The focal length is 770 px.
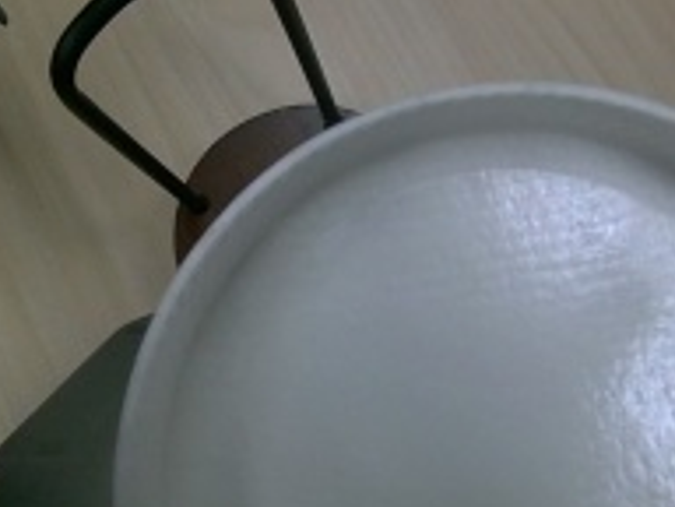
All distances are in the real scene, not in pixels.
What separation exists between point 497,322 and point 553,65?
282mm

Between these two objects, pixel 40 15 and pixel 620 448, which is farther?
pixel 40 15

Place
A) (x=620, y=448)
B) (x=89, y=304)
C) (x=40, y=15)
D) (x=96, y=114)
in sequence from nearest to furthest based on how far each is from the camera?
(x=620, y=448)
(x=96, y=114)
(x=89, y=304)
(x=40, y=15)

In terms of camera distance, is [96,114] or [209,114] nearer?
[96,114]

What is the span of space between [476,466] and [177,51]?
0.310 metres

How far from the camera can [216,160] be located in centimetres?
32.1

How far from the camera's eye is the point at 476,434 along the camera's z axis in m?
0.069

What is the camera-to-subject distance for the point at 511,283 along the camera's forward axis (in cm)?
7.4

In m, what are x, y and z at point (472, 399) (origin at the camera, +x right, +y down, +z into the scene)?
(0.013, 0.014, 0.071)

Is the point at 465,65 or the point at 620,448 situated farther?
the point at 465,65

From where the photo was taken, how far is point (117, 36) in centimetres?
35.3

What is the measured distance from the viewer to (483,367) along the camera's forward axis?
0.072 metres

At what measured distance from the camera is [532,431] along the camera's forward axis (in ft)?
0.226

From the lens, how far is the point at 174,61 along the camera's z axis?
34.7 centimetres

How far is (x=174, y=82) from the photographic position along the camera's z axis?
0.344 metres

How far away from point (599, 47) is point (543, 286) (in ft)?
0.943

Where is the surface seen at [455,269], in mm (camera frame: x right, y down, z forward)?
(12, 2, 75)

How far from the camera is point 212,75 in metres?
0.344

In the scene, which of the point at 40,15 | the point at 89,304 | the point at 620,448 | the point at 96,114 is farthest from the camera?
the point at 40,15

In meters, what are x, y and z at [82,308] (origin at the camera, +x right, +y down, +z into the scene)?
(-0.103, 0.023, 0.324)

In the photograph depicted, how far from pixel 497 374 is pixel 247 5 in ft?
1.013

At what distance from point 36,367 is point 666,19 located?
304 mm

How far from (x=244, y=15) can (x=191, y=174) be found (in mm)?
80
